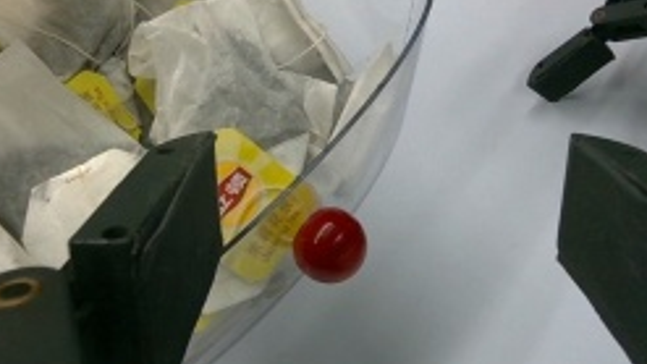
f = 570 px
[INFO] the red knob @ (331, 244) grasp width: 1.6 centimetres
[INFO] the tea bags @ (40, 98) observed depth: 15.6 centimetres
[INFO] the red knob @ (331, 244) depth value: 12.8 centimetres
